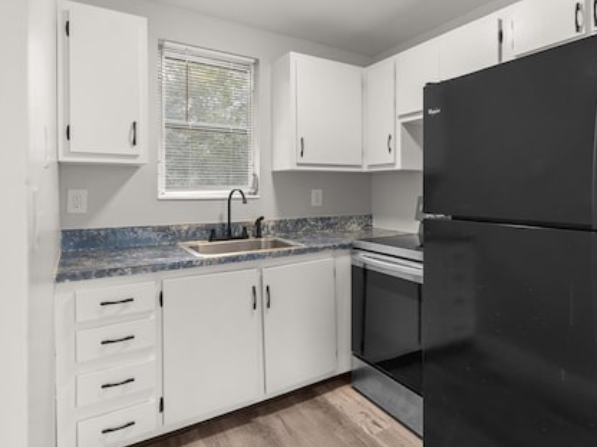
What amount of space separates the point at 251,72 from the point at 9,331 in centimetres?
267

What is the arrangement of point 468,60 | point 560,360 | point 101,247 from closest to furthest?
point 560,360, point 468,60, point 101,247

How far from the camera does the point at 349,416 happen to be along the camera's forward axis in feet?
7.72

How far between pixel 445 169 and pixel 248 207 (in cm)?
169

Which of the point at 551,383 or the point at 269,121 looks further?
the point at 269,121

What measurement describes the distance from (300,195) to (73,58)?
1.66 m

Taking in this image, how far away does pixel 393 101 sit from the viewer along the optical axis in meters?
2.71

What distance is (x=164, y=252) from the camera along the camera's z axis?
240 centimetres

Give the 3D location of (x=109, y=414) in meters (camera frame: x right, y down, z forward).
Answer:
(-0.82, 0.84, 2.05)

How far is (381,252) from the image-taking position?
2.37 metres

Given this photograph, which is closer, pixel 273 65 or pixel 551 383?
pixel 551 383

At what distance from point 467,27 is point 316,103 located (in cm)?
111

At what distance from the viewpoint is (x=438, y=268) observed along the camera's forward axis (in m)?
1.69

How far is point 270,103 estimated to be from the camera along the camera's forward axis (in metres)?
3.02

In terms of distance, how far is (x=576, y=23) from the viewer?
1.59 meters

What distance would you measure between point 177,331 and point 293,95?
1628mm

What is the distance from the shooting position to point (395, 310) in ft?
7.37

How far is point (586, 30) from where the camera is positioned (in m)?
1.56

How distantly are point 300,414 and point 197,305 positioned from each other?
2.81ft

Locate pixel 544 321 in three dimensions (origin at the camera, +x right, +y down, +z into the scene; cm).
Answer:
(77, 31, 124)

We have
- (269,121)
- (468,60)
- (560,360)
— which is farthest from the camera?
(269,121)

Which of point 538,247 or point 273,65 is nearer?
point 538,247

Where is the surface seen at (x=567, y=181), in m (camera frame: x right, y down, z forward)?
(0.80, -0.13, 1.14)
